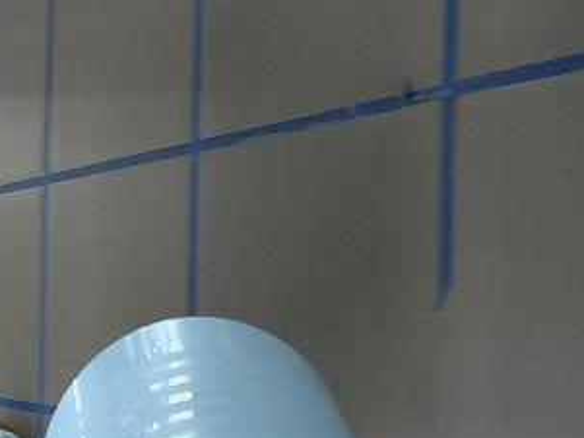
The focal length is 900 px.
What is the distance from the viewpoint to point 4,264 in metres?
0.970

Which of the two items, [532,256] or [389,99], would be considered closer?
[532,256]

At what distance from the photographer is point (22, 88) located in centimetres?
97.8

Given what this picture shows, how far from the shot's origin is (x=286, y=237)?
0.681 metres

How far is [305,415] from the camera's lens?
0.160 meters

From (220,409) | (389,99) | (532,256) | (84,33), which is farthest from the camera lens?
(84,33)

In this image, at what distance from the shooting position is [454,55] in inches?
23.58

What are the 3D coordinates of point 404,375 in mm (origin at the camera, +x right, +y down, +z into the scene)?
(73, 102, 594)

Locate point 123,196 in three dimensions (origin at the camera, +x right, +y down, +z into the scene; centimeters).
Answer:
(-15.6, -2.1, 82.9)

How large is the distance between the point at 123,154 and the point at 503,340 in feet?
1.383

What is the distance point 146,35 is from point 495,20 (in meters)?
0.355

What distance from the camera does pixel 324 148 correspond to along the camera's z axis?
0.664m

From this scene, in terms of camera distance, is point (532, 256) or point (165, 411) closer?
point (165, 411)

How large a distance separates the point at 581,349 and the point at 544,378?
27 mm

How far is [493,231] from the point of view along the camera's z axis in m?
0.563

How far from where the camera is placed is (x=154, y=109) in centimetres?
80.8

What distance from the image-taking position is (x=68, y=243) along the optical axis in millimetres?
885

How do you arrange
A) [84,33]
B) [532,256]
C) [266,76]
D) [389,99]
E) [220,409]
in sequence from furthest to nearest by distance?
1. [84,33]
2. [266,76]
3. [389,99]
4. [532,256]
5. [220,409]

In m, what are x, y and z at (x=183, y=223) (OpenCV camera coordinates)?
(-0.092, 0.004, 0.765)

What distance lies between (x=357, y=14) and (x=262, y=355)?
1.677 ft

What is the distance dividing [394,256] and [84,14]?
0.460 metres

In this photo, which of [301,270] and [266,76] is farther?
[266,76]

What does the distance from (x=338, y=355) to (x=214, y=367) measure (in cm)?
47.3
